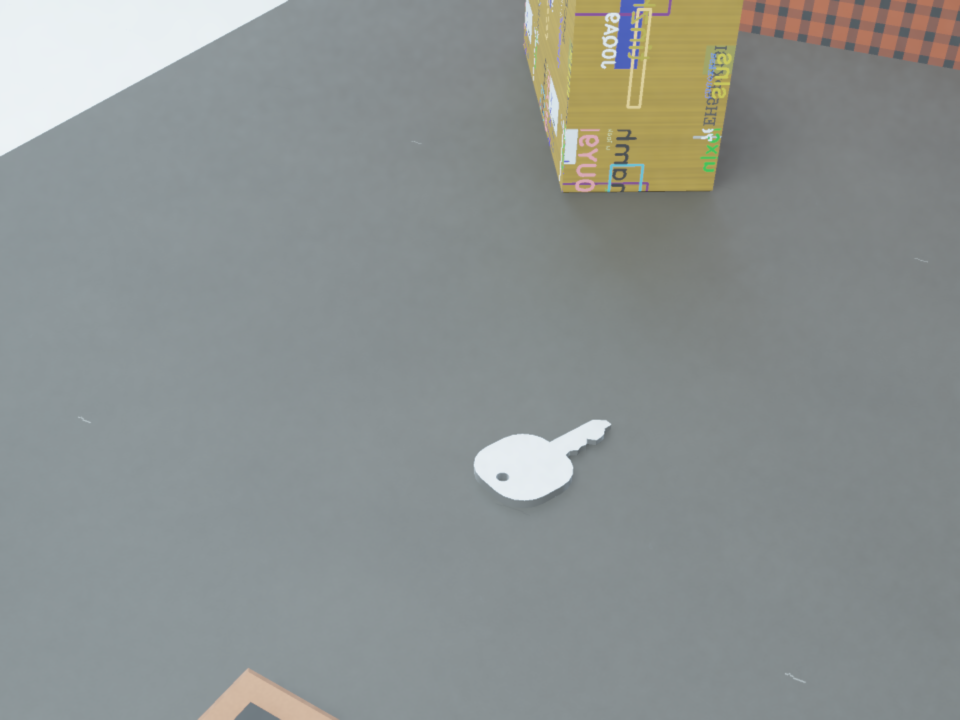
Input: Can you estimate how far the key located at (x=533, y=465) is from point (x=799, y=569)?
(a) 0.08m (b) 0.04m
Output: a
Input: how far away is point (x=522, y=528) from point (x=948, y=606)
(a) 0.11m (b) 0.07m
Output: a
Input: Has the key located at (x=533, y=465) got more than 0.4m of space between it and the camera?
(a) Yes (b) No
Output: b
